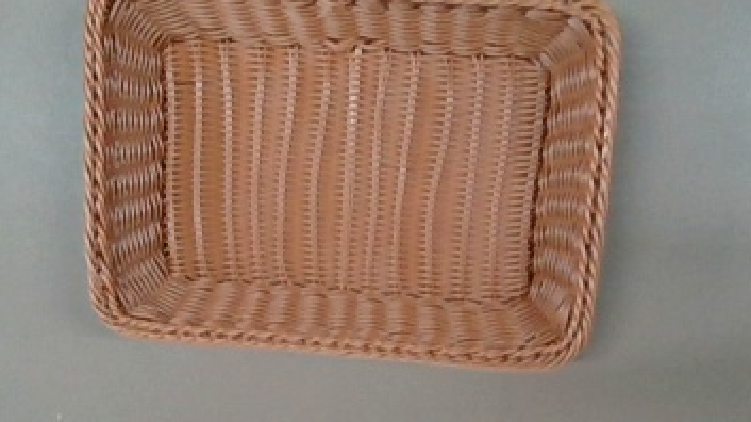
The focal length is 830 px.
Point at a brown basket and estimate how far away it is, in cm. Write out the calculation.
Pixel: (352, 165)
Edge pixels: (89, 148), (607, 183)
Size in the image = sqrt((607 - 89)**2 + (183 - 148)**2) = 519 px
True size ~ 34.2 cm
Depth = focal length * true size / size in the image = 830 * 34.2 / 519 = 54.7 cm
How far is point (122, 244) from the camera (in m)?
0.58
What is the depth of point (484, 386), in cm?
62.7
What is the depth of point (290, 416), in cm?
64.0
